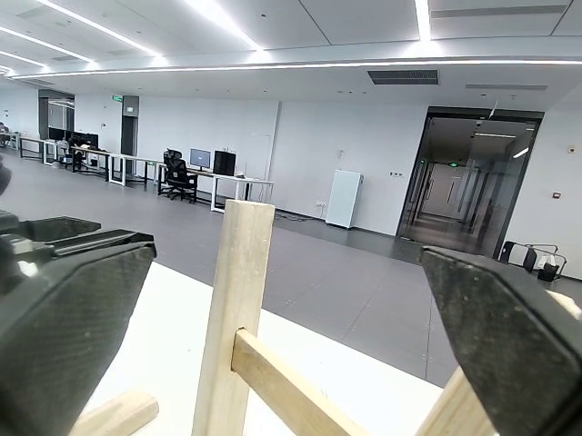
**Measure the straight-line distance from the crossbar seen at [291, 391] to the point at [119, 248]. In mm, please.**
125 millimeters.

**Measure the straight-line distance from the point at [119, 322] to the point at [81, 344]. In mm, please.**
14 millimeters.

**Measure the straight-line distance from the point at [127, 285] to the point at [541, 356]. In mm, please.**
98 millimeters.

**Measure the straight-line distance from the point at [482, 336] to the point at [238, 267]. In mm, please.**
146 millimeters.

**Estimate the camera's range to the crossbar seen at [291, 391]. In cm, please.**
15.5 centimeters.

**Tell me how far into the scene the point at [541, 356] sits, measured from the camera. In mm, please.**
50 millimeters.

